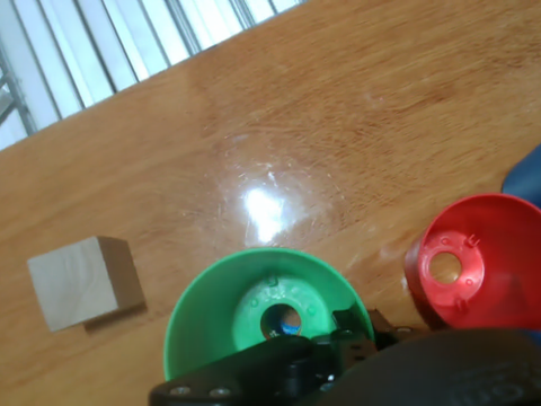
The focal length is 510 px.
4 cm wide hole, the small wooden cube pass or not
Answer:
no
